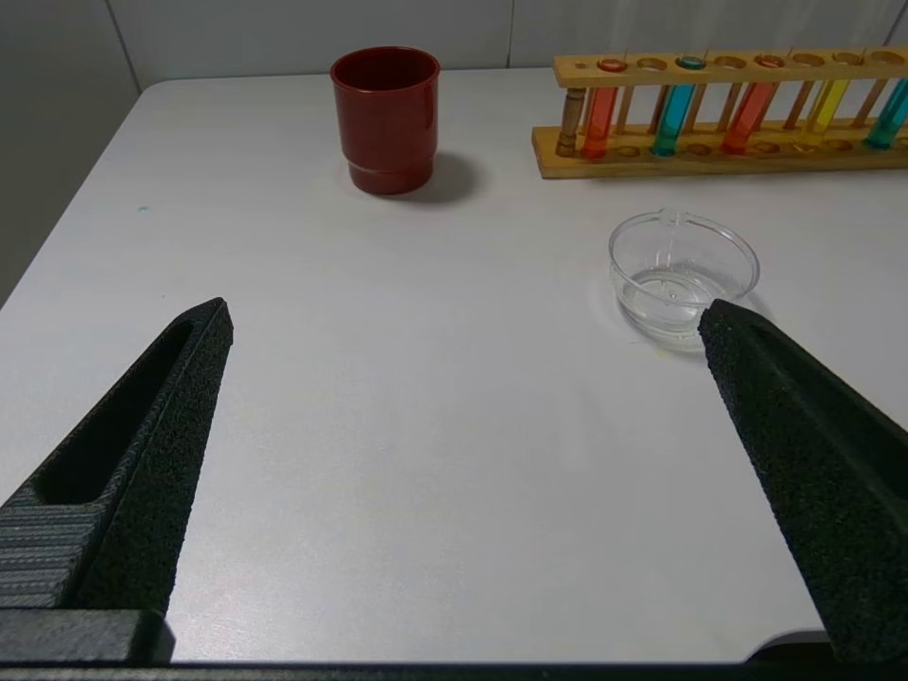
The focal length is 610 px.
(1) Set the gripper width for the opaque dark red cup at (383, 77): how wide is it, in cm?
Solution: 7.3 centimeters.
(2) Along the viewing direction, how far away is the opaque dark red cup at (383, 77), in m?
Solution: 0.490 meters.
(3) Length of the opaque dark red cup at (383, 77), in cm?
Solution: 11.5 centimeters.
